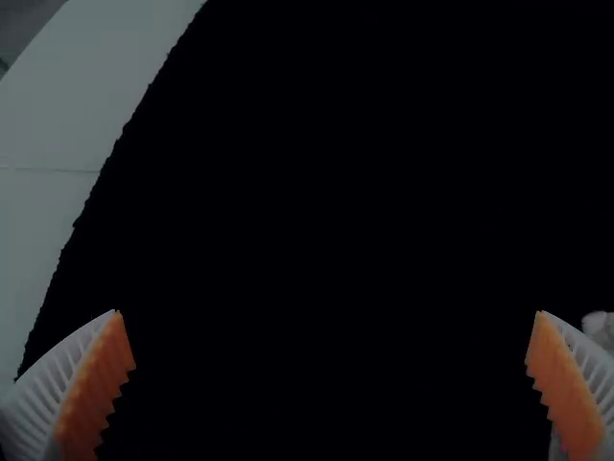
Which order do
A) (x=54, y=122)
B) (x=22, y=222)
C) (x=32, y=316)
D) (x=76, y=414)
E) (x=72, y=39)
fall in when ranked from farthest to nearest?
(x=72, y=39) → (x=54, y=122) → (x=22, y=222) → (x=32, y=316) → (x=76, y=414)

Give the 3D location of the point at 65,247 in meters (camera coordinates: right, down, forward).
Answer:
(-0.145, 0.004, 0.251)

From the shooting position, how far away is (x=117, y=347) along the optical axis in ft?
0.380

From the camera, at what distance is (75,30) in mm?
413

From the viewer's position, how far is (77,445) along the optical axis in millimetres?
88

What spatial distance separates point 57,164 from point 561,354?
1.052 ft

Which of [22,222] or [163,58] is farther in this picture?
[163,58]

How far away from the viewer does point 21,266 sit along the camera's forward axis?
0.858 feet

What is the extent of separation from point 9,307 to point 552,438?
28.7cm

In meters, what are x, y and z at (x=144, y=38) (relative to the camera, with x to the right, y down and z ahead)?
(-0.159, -0.168, 0.386)

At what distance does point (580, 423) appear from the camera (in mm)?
91

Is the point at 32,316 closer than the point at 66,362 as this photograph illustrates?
No

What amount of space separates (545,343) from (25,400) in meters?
0.119

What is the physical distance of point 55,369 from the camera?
9.5cm

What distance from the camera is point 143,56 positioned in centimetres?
37.1

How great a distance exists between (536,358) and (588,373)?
2.5 cm

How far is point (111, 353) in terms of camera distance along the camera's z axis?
0.367 feet

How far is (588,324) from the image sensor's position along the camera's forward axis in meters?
0.200

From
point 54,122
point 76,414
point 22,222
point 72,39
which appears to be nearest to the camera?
point 76,414

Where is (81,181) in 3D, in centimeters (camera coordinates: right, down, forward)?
(-16.0, -3.7, 29.7)

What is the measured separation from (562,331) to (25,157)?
1.156 ft

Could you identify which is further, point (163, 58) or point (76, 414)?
point (163, 58)

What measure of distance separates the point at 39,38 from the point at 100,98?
0.174 metres
